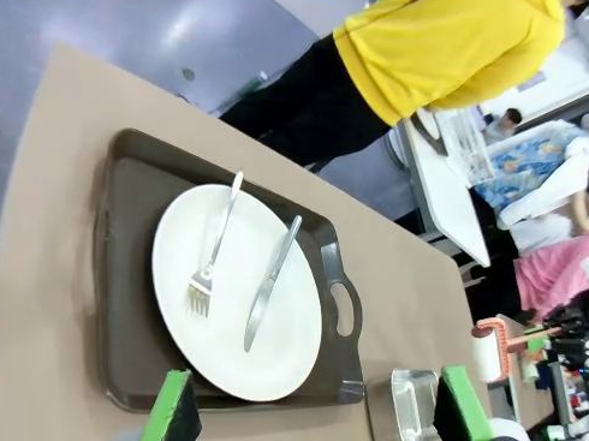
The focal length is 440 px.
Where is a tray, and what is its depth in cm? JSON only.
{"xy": [149, 171], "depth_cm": 45.6}
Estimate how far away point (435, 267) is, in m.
1.103
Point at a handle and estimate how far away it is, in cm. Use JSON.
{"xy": [237, 179], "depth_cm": 51.3}
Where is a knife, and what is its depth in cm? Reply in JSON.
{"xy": [265, 291], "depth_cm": 52.3}
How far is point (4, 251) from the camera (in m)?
0.302
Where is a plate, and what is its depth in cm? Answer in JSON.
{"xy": [267, 373], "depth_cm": 47.5}
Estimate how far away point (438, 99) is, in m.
1.098
